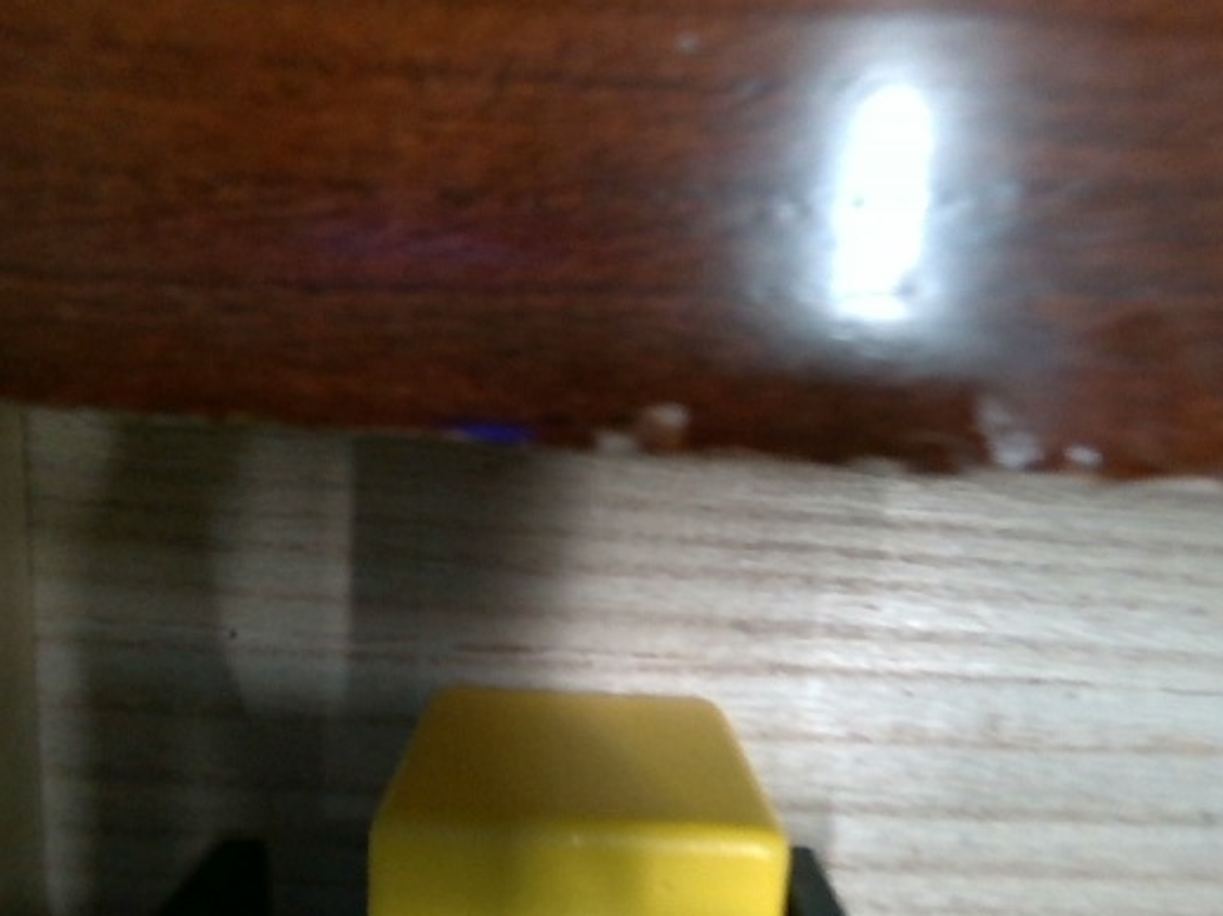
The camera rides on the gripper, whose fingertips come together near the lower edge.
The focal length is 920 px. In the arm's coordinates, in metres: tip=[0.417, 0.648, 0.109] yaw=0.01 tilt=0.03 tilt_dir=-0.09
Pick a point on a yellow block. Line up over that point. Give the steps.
Yellow block: pixel (570, 893)
Where the gripper would land: (526, 874)
Error right in the image ≈ 0.007 m
Error up in the image ≈ 0.025 m (as if seen from straight overhead; perspective puts the point's pixel below the landing spot)
Image right, in the arm's axes = (cos(yaw), sin(yaw)) = (cos(0.01), sin(0.01)) = (1.000, 0.010)
Image up, in the arm's axes = (-sin(yaw), cos(yaw)) = (-0.010, 1.000)
Move = error right · image right + error up · image up = 0.007 · (1.000, 0.010) + 0.025 · (-0.010, 1.000) = (0.007, 0.025) m
Target = tip + move = (0.417, 0.648) + (0.007, 0.025) = (0.424, 0.673) m
Distance to move = √(0.007² + 0.025²) = 0.026 m
Lined up before the move (within 0.02 m)? 0.026 ≥ 0.02, so no
